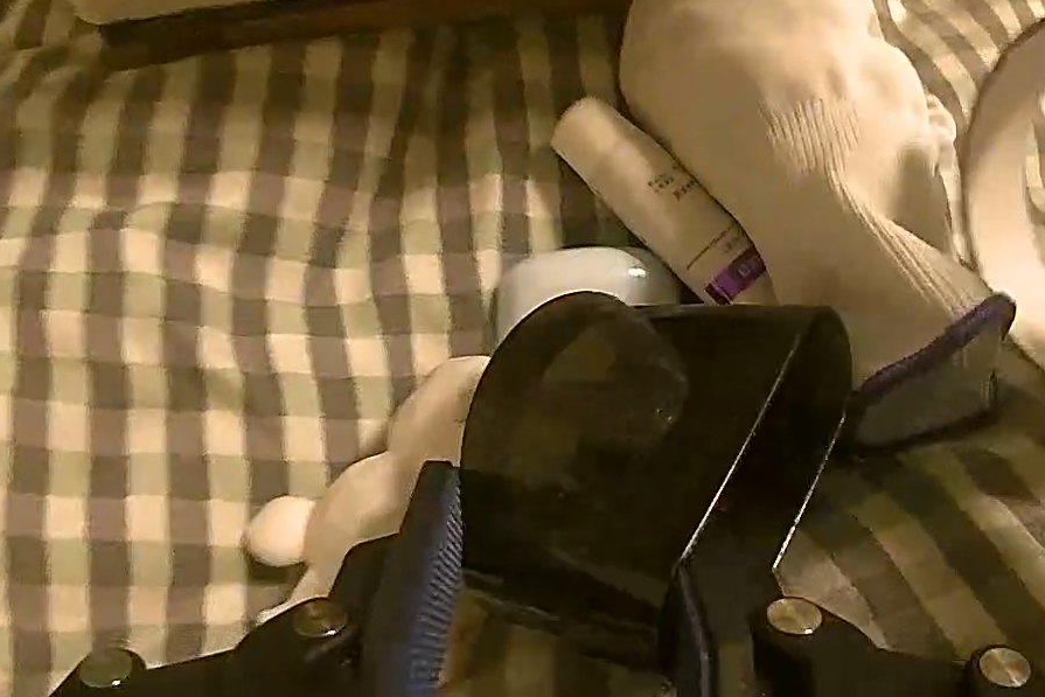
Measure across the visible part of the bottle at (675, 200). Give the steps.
Actual span ≈ 2.1 cm
Edge pixels: (639, 237), (697, 179)
Span in the image = √((697 - 639)² + (237 - 179)²) = 82 px
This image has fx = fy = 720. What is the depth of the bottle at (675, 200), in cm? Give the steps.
Distance = focal length · actual span / span in the image = 720 · 2.1 / 82 = 18.4 cm
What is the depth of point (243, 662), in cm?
6.9
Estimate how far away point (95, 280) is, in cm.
13.9
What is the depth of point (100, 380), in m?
0.134
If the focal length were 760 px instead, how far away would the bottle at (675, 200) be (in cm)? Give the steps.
Distance = focal length · actual span / span in the image = 760 · 2.1 / 82 = 19.5 cm
